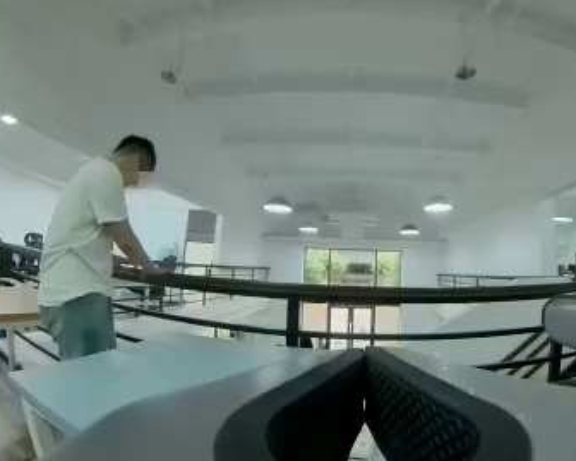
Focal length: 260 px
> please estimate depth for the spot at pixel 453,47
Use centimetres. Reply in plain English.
From the lens, the spot at pixel 453,47 is about 219.0 centimetres away.
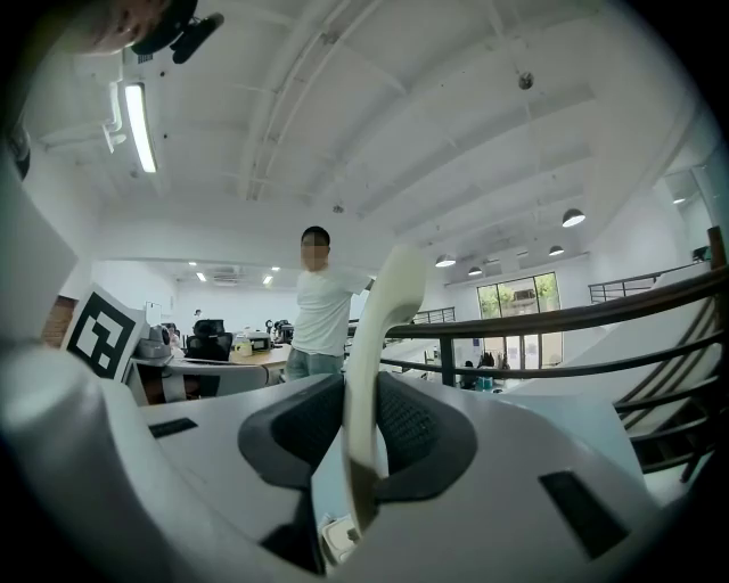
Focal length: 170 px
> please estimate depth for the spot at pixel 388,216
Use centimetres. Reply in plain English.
From the lens, the spot at pixel 388,216 is about 435.6 centimetres away.
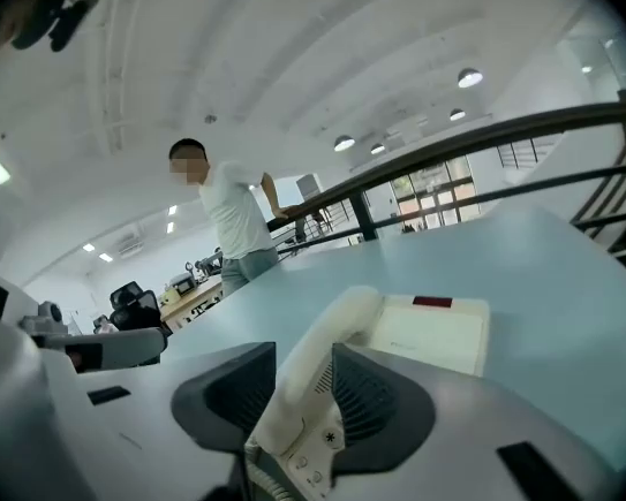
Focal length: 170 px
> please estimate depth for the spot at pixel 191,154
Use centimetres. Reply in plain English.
From the lens, the spot at pixel 191,154 is about 84.0 centimetres away.
